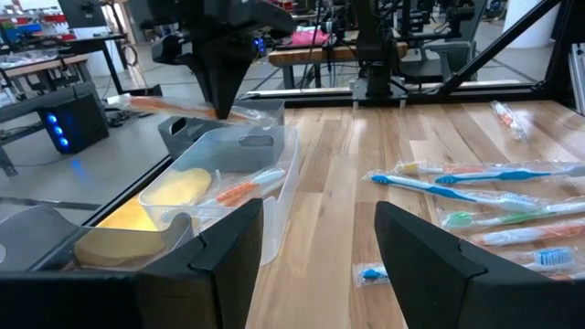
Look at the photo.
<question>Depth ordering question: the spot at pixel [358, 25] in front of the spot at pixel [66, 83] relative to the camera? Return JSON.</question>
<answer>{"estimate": true}</answer>
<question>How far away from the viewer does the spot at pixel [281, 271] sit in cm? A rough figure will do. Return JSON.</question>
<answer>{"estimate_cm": 30}</answer>
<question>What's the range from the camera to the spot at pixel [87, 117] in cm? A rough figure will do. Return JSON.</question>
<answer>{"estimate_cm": 309}</answer>
